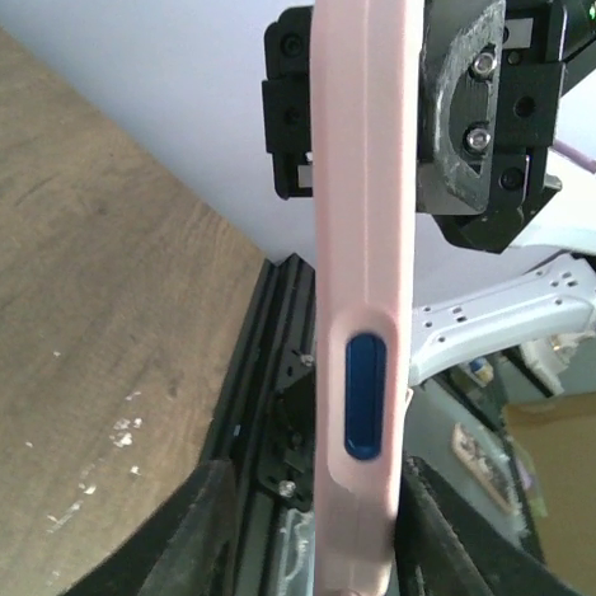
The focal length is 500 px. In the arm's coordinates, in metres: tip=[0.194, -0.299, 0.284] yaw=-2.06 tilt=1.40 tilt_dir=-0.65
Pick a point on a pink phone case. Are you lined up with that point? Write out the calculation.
Pink phone case: at (365, 38)
Spot straight below the gripper: below the picture
Gap right in the picture ≈ -0.046 m
Gap up in the picture ≈ 0.015 m
Picture right, in the arm's axes = (cos(yaw), sin(yaw)) = (cos(-2.06), sin(-2.06)) = (-0.470, -0.883)
Picture up, in the arm's axes = (-sin(yaw), cos(yaw)) = (0.883, -0.470)
Move = gap right * picture right + gap up * picture up = -0.046 * (-0.470, -0.883) + 0.015 * (0.883, -0.470) = (0.035, 0.034) m
New position = tip + move = (0.194, -0.299) + (0.035, 0.034) = (0.229, -0.265) m
Length of the move = sqrt(0.035^2 + 0.034^2) = 0.049 m
Lined up (within 0.02 m)? 0.049 >= 0.02, so no
